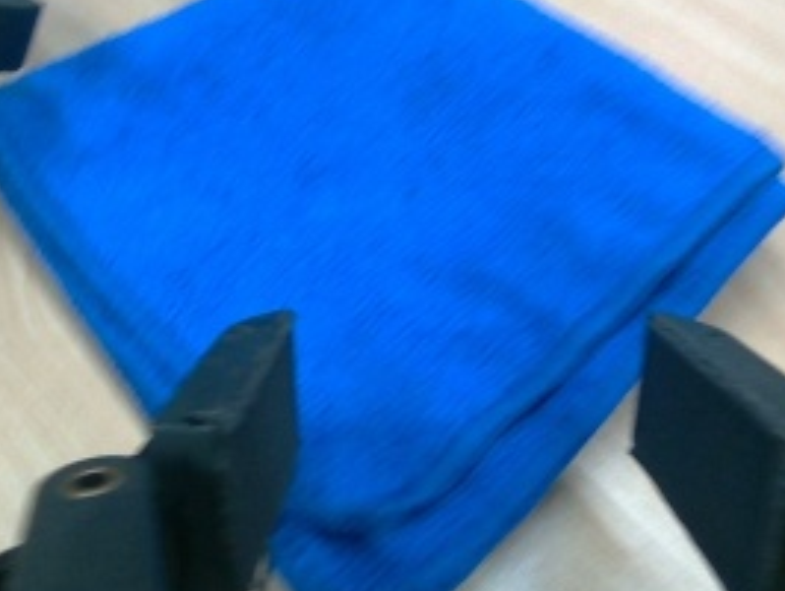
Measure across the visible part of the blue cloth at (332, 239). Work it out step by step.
True span ≈ 13.7 cm
Opposite edges: (140, 399), (579, 35)
Span in pixels = √((579 − 140)² + (399 − 35)²) = 570 px
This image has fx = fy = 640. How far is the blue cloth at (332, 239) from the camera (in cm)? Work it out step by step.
Distance from the camera = focal length × true span ÷ span in pixels = 640 × 13.7 ÷ 570 = 15.4 cm
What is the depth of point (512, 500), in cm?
11.9
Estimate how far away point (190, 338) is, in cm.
13.5
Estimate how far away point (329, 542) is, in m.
0.116
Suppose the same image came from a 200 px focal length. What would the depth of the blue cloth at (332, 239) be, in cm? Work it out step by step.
Distance from the camera = focal length × true span ÷ span in pixels = 200 × 13.7 ÷ 570 = 4.8 cm
